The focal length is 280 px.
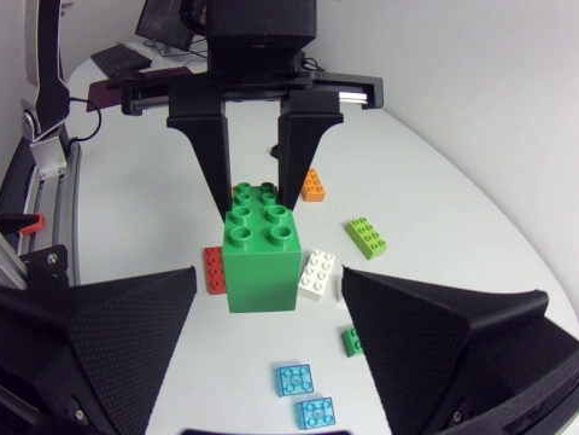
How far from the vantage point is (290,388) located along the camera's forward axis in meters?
0.23

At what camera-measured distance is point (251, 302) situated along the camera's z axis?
0.14 meters

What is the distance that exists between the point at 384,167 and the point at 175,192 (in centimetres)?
42.5

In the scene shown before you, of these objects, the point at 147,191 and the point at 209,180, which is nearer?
the point at 209,180

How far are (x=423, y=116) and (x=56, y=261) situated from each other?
2.996 ft

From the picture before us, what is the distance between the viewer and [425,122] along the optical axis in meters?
0.73

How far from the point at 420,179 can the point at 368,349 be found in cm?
56.4

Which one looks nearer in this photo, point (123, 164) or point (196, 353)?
point (196, 353)

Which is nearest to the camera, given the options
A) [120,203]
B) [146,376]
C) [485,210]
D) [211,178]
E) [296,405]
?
[146,376]

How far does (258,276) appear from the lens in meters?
0.13

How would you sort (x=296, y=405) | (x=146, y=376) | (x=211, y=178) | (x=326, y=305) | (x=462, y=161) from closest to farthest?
(x=146, y=376), (x=211, y=178), (x=296, y=405), (x=326, y=305), (x=462, y=161)

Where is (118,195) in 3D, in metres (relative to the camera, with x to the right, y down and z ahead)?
(-0.266, -0.032, 0.370)

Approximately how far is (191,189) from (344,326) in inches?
11.84

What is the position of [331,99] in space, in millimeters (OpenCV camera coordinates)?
(24, -66, 143)

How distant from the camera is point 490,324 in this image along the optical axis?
44 mm

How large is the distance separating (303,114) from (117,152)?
0.45 meters

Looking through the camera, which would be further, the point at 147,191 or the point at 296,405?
the point at 147,191

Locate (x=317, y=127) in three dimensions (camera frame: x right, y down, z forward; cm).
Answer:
(1.6, -4.9, 14.4)

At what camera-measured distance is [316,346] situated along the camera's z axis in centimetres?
28.5

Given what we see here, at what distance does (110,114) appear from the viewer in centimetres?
53.2

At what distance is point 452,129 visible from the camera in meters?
0.66

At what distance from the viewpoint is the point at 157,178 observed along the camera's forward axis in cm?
41.5

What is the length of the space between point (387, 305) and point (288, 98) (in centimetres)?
11.5
